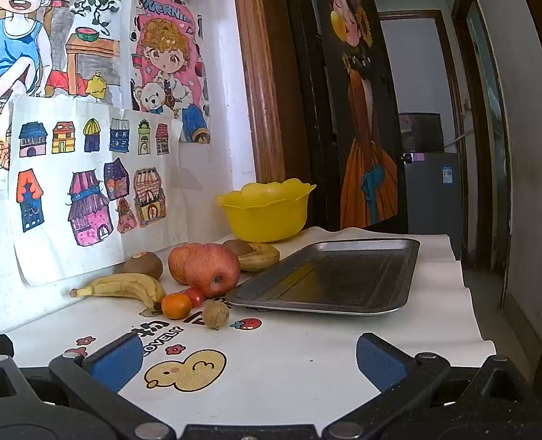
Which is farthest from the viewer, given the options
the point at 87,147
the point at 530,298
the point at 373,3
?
the point at 373,3

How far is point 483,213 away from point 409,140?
0.776m

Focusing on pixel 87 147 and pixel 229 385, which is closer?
pixel 229 385

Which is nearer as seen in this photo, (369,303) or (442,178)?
(369,303)

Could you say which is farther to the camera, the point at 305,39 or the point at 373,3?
the point at 373,3

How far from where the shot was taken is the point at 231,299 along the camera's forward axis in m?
0.358

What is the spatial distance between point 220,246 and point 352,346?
20.7 cm

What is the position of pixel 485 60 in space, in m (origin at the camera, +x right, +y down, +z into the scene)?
(1.547, -1.192, 1.813)

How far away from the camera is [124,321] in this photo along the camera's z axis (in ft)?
1.114

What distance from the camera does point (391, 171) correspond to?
1463mm

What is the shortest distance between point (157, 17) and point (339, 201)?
79.0 cm

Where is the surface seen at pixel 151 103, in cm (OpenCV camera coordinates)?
(-22.2, -22.7, 57.3)

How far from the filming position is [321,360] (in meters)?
0.240

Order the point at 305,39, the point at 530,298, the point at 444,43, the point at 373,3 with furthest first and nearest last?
the point at 444,43
the point at 373,3
the point at 530,298
the point at 305,39

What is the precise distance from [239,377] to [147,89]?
0.541 metres

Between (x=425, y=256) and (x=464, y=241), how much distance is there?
2.105 metres

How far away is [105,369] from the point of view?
87mm

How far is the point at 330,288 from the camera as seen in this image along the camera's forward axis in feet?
1.303

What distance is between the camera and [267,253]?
48.6 cm

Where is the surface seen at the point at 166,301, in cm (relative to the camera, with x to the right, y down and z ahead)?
(-11.5, 8.8, 34.4)

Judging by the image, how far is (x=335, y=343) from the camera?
0.264 metres

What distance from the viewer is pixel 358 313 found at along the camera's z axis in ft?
0.933

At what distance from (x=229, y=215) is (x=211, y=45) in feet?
1.516
